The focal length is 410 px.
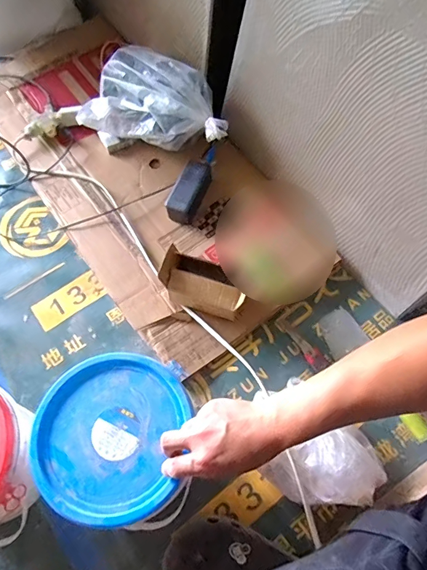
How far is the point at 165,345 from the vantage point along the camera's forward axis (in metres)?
0.753

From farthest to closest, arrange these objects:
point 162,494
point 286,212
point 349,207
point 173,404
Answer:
point 286,212, point 349,207, point 173,404, point 162,494

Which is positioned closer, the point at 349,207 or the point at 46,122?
the point at 349,207

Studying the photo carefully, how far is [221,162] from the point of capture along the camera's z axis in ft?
3.000

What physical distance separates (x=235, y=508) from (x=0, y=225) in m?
0.738

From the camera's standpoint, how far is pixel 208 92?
847 millimetres

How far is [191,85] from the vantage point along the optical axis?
815mm

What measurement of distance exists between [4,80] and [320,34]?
2.656 feet

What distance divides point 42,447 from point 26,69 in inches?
38.19

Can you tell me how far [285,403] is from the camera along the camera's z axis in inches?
17.28

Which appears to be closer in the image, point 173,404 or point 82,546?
point 173,404

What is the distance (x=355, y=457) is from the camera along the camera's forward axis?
1.933 feet

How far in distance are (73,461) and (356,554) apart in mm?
337

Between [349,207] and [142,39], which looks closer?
[349,207]

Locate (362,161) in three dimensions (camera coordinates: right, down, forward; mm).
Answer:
(258, -214, 702)

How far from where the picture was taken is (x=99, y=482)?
19.74 inches

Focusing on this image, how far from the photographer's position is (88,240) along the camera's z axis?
837mm

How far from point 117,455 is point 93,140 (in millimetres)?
730

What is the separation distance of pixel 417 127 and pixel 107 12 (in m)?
0.901

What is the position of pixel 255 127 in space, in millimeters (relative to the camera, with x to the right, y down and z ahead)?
(89, -332, 856)

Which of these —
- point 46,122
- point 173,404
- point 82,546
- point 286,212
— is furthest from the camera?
point 46,122

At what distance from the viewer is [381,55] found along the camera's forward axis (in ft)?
1.967

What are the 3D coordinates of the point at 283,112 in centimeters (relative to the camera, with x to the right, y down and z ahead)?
(13.5, -33.4, 78.5)
